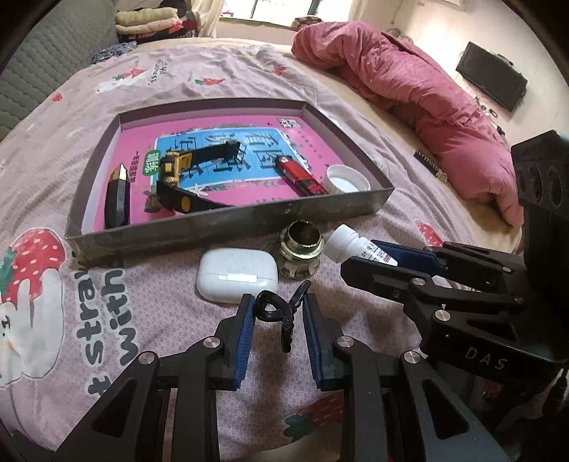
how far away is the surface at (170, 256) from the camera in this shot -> Around 15.4 cm.
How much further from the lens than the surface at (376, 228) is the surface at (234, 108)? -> Approximately 5.8 cm.
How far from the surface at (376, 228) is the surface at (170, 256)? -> Straight line: 20.5 cm.
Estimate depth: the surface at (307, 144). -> Close to 27.8 cm.
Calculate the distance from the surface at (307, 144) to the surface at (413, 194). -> Approximately 18.4 cm.
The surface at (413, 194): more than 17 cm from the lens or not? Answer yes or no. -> Yes.
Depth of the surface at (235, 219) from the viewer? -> It's 15.5 cm away.
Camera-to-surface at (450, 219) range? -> About 28.3 cm.
